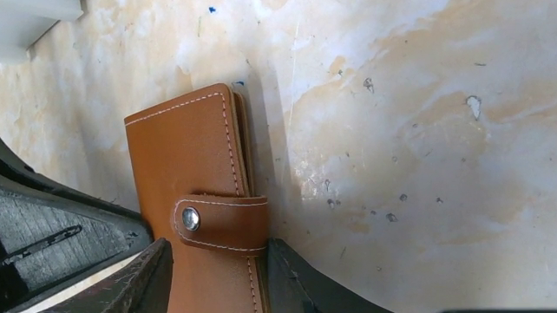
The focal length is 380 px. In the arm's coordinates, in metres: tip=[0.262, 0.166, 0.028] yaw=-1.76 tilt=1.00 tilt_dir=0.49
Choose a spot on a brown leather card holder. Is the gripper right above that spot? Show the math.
Brown leather card holder: at (204, 211)
Where the gripper would land: (221, 244)
Offset right in the picture: about -0.008 m
Offset up in the picture: about 0.013 m
Picture right, in the arm's axes = (cos(yaw), sin(yaw)) = (cos(-1.76), sin(-1.76)) = (-0.188, -0.982)
Picture up, in the arm's axes = (-sin(yaw), cos(yaw)) = (0.982, -0.188)
Move = offset right * picture right + offset up * picture up = -0.008 * (-0.188, -0.982) + 0.013 * (0.982, -0.188) = (0.014, 0.005) m
Goal = tip + move = (0.262, 0.166) + (0.014, 0.005) = (0.276, 0.171) m
Length of the move = sqrt(0.014^2 + 0.005^2) = 0.015 m
Lined up (within 0.02 m)? 0.015 < 0.02, so yes
